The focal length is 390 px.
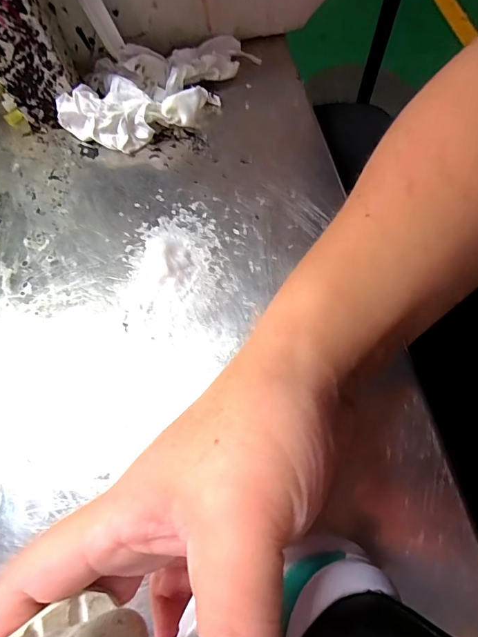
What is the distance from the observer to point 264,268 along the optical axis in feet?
0.76

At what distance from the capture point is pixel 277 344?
0.13m

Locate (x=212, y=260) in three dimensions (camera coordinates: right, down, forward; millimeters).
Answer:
(-16, -35, 236)

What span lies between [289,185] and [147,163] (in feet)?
0.31

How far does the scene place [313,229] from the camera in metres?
0.24

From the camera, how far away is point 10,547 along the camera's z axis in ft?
0.62

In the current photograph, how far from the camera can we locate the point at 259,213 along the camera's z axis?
0.806 ft

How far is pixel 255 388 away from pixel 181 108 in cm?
21.8

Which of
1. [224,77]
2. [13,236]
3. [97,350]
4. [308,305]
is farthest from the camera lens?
[224,77]

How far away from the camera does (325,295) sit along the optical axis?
13.7 centimetres

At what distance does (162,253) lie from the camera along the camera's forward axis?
227 mm

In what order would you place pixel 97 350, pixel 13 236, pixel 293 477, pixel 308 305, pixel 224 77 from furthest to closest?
pixel 224 77
pixel 13 236
pixel 97 350
pixel 308 305
pixel 293 477

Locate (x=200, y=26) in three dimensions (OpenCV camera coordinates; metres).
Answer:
(-0.027, -0.205, 0.281)

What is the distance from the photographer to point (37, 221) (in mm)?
253

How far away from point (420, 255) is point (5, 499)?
224mm

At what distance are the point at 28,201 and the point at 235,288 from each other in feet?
0.49

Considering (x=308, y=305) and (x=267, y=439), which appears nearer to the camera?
(x=267, y=439)

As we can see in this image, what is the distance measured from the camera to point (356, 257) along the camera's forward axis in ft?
0.46

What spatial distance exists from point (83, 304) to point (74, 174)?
9.5 centimetres

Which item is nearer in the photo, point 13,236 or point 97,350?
point 97,350

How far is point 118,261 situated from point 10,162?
0.11m

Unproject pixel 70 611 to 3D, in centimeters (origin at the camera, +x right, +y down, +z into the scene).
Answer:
(-5.2, 9.0, 11.8)

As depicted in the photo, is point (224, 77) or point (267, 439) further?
point (224, 77)
